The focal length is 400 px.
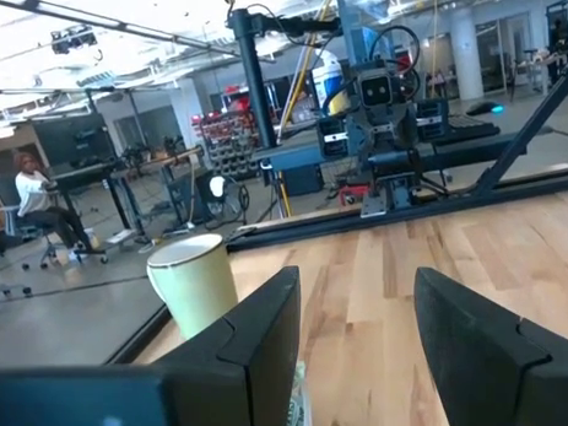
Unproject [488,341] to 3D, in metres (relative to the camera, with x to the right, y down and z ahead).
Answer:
(0.035, 0.022, 0.064)

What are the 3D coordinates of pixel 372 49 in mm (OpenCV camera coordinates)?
(122, -224, 537)

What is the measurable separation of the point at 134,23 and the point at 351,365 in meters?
4.13

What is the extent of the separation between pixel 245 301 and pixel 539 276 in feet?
1.19

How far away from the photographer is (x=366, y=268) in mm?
457

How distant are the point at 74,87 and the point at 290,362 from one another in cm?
456.9

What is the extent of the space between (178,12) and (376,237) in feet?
12.60

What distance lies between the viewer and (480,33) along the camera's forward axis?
2787 mm

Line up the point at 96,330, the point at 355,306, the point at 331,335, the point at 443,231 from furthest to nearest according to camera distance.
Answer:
1. the point at 96,330
2. the point at 443,231
3. the point at 355,306
4. the point at 331,335

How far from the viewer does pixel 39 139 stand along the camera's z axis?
387.3 centimetres

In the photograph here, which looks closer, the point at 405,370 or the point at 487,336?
the point at 487,336

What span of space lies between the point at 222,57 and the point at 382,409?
3955mm

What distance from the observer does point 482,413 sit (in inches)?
2.64

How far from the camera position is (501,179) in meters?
0.55

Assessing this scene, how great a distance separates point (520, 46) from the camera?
2776 millimetres

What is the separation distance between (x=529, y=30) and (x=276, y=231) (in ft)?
10.18

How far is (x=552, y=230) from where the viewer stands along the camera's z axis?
0.41m

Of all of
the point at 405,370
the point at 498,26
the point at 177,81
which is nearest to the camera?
the point at 405,370

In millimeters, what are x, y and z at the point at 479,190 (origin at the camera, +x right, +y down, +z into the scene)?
(272, -31, 530)

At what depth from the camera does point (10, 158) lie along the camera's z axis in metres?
4.03

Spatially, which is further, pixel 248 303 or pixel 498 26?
pixel 498 26

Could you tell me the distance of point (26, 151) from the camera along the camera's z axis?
4.02 m

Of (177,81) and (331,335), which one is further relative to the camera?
(177,81)
